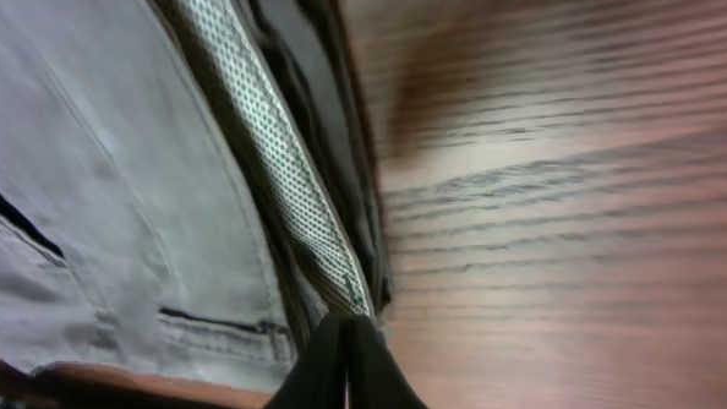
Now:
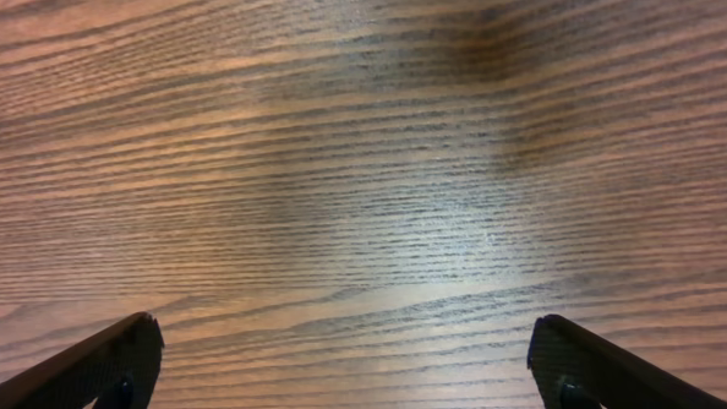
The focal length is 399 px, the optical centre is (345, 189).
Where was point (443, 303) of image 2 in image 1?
[498, 175]
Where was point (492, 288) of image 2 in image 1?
[580, 149]
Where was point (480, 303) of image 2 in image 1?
[557, 174]
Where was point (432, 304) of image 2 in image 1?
[481, 177]
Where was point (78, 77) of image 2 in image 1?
out of view
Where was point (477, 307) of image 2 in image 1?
[552, 182]
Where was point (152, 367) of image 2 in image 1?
on the gripper
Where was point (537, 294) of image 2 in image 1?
[658, 158]
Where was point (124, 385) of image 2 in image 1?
on the gripper
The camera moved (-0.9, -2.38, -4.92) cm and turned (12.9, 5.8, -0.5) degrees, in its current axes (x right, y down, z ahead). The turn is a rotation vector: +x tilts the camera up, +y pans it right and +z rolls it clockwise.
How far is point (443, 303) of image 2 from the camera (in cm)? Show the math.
Same point in image 1: (498, 175)
Lens distortion: small
Without the rotation = (498, 175) rotated by (-12.9, -5.8, 0.5) degrees = (455, 266)
Disparity in y = 266 - 303 = -37 px
Pixels from centre = 266 - 189 = 77 px
Depth = (focal length * move down - pixels from centre * move ahead) / disparity = (399 * (-2.38) - 77 * (-4.92)) / (-37) = (-949.62 - (-378.84)) / (-37) = -570.78 / (-37) = 15.4 cm
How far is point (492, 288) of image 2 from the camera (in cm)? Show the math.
Same point in image 1: (580, 149)
Lens distortion: small
Without the rotation = (580, 149) rotated by (-12.9, -5.8, 0.5) degrees = (529, 241)
Disparity in y = 241 - 288 = -47 px
Pixels from centre = 241 - 189 = 52 px
Depth = (focal length * move down - pixels from centre * move ahead) / disparity = (399 * (-2.38) - 52 * (-4.92)) / (-47) = (-949.62 - (-255.84)) / (-47) = -693.78 / (-47) = 14.8 cm
